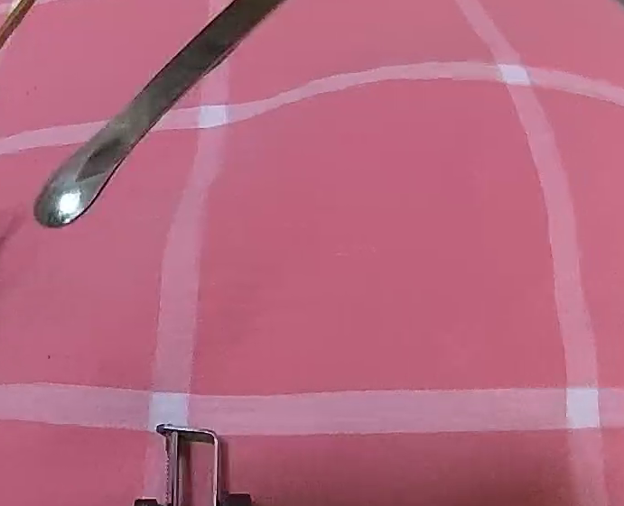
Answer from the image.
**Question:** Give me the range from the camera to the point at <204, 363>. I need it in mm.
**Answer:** 133 mm.

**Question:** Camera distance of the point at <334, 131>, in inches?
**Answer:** 6.8 in.

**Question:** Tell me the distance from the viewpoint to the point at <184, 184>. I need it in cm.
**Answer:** 16.8 cm.

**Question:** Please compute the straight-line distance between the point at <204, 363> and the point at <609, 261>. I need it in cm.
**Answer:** 11.7 cm.

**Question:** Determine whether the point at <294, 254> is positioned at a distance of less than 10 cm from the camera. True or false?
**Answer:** False.

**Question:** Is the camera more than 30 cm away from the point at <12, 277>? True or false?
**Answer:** False.

